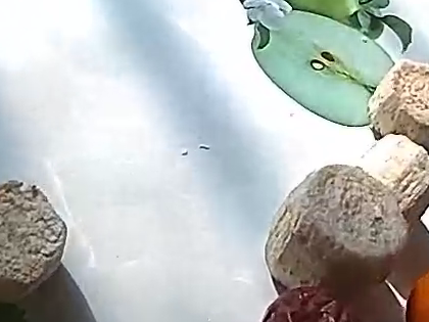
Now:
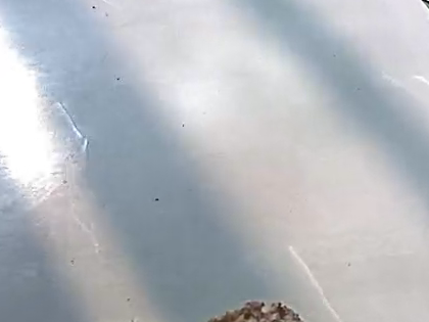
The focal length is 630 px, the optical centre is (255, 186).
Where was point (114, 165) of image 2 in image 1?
out of view
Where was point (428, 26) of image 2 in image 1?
out of view
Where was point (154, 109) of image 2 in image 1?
out of view
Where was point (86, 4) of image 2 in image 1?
out of view
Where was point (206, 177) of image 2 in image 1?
out of view
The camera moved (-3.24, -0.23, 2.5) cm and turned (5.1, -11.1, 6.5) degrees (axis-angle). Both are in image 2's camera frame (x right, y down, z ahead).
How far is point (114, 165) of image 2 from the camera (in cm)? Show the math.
Same point in image 1: out of view, so can't triangulate
Depth ≈ 16.3 cm
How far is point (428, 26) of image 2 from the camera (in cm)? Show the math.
Same point in image 1: out of view, so can't triangulate
Depth ≈ 21.7 cm
